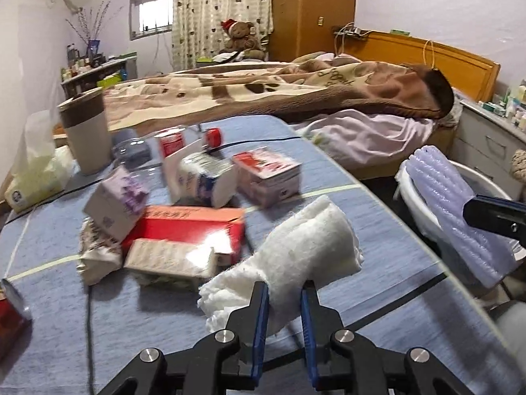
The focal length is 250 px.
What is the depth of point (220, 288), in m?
0.13
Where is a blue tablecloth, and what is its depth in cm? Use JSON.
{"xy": [369, 304], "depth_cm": 18.1}
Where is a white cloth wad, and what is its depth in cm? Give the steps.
Position in the image: (309, 248)
Edge pixels: (258, 247), (299, 302)
Span in pixels = √((299 - 258)² + (302 - 247)²) = 69 px
True span ≈ 3.6 cm
Depth = focal length × true span / span in pixels = 250 × 3.6 / 69 = 13.0 cm
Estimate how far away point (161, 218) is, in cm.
21.8
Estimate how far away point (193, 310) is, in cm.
17.2
